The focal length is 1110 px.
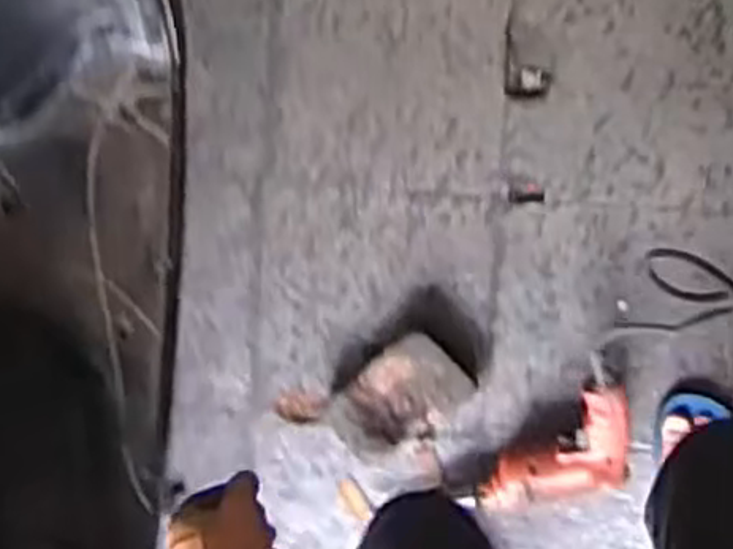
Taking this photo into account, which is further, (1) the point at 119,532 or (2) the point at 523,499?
(2) the point at 523,499

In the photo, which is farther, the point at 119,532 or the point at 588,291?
the point at 588,291

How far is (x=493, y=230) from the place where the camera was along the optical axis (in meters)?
1.373

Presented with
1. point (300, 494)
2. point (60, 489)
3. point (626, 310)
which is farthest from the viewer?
point (300, 494)

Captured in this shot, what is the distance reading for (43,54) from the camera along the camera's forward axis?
1.117m

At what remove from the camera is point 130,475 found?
111.2 cm

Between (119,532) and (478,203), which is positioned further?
(478,203)

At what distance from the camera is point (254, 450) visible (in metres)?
1.482

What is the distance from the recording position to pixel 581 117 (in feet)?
4.343

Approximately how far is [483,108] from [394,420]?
1.321 ft

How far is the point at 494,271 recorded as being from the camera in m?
1.379

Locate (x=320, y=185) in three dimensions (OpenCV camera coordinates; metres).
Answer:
(-0.058, -0.112, 1.415)

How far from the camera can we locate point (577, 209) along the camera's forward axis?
1.343 metres

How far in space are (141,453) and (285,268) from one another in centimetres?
38.1

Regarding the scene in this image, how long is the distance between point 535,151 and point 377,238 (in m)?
0.228

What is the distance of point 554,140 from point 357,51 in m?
0.269

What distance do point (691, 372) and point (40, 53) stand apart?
81.7 cm

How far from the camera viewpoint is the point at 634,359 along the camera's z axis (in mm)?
1319

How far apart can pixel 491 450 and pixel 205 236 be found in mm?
464

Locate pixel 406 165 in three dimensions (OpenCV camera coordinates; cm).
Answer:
(4.9, -13.6, 138.5)

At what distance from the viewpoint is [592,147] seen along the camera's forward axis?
4.356ft

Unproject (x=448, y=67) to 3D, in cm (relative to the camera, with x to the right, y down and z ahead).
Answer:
(10.0, -25.3, 135.3)

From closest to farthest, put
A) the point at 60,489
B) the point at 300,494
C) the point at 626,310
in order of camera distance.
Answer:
the point at 60,489 < the point at 626,310 < the point at 300,494
